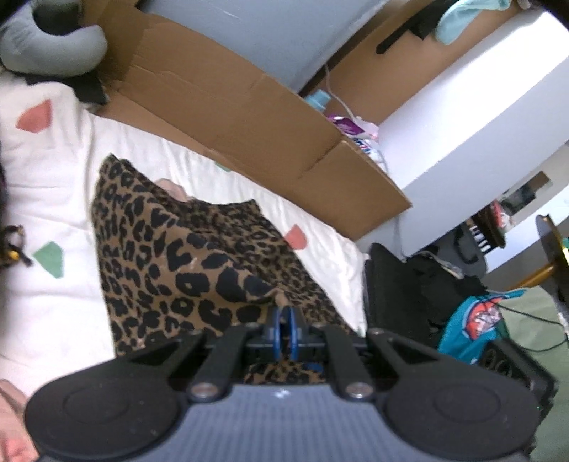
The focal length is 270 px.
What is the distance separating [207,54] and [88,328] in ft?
1.717

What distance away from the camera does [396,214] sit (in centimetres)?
55.4

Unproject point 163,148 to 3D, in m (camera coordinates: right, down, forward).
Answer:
(-0.222, -0.198, 0.436)

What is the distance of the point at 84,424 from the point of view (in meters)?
0.037

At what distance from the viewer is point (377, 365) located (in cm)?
8.0

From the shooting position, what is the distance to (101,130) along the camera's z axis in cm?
36.5

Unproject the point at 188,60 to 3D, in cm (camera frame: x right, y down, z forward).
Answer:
(-19.0, -39.9, 41.4)

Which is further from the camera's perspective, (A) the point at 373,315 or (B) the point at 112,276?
(A) the point at 373,315

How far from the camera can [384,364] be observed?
7.5 centimetres

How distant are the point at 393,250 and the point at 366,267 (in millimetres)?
107

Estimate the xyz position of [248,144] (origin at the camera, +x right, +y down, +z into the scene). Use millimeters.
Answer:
(-72, -245, 553)

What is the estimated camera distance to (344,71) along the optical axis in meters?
0.591

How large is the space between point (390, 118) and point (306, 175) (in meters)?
0.376

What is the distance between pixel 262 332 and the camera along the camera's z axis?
106 mm

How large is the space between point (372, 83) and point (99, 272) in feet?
2.526

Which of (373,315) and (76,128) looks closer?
(76,128)

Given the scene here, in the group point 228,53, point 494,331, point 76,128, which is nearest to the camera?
point 76,128

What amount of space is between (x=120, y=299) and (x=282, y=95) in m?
0.464

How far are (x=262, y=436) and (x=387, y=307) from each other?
0.561 meters

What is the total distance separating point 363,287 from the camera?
22.91 inches

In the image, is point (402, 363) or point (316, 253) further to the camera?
point (316, 253)

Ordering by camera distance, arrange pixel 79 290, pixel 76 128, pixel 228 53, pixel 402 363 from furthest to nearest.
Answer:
pixel 228 53
pixel 76 128
pixel 79 290
pixel 402 363

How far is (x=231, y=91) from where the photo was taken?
46.8 cm
